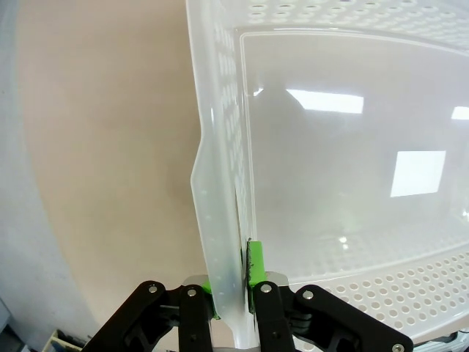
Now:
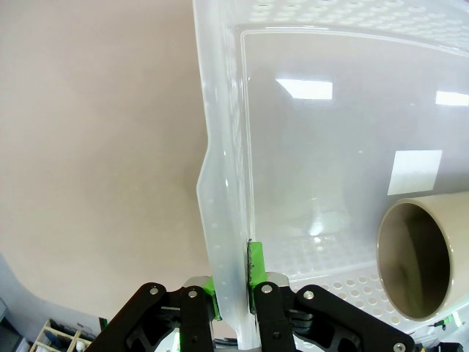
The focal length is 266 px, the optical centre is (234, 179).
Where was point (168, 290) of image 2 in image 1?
hidden
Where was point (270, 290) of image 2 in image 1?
on the gripper
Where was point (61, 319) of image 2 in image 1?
[69, 330]
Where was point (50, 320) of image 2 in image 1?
[58, 331]
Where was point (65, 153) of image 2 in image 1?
[270, 197]
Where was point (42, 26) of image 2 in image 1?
[272, 38]
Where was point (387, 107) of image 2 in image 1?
out of view
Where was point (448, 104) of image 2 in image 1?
out of view
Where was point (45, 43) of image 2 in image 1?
[274, 61]
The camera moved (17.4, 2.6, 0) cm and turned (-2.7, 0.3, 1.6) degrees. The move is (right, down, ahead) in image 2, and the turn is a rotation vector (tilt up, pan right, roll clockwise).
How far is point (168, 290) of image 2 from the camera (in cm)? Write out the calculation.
Same point in image 1: hidden, so can't triangulate
Estimated depth: about 27.0 cm
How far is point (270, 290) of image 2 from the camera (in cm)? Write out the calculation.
Same point in image 1: it moves with the camera, so can't triangulate
Estimated depth: about 10.3 cm
